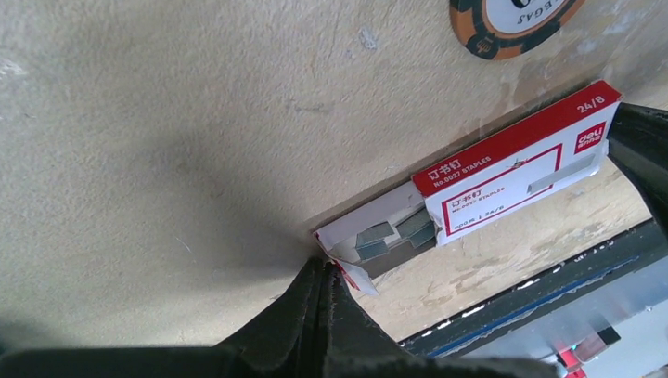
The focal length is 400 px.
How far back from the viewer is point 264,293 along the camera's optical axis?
151mm

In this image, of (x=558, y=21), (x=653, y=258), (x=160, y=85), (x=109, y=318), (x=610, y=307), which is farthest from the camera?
(x=610, y=307)

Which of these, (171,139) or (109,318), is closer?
(171,139)

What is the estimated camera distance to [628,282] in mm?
414

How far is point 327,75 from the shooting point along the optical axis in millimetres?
88

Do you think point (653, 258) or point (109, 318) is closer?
point (109, 318)

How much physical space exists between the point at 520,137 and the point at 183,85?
9.8 cm

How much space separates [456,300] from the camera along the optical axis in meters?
0.253

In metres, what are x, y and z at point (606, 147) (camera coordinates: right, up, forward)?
(0.095, 0.015, 0.136)

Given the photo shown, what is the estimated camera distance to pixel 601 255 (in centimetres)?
30.1

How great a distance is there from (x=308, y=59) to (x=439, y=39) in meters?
0.032

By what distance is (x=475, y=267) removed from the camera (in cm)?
21.9

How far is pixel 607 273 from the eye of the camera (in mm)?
333

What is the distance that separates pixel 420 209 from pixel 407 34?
5.9 centimetres

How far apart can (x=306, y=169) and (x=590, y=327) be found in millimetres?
674

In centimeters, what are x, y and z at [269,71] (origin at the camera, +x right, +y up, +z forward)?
(-1.3, 2.4, 8.2)

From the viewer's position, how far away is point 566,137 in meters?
0.124

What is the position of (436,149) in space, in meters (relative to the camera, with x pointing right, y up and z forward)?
(0.032, 0.012, 0.123)

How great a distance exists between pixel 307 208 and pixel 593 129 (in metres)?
0.095

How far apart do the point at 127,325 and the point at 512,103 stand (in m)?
0.142

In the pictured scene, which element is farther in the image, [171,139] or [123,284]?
[123,284]

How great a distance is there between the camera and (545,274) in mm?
284

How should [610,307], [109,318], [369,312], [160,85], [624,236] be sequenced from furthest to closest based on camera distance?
1. [610,307]
2. [624,236]
3. [369,312]
4. [109,318]
5. [160,85]
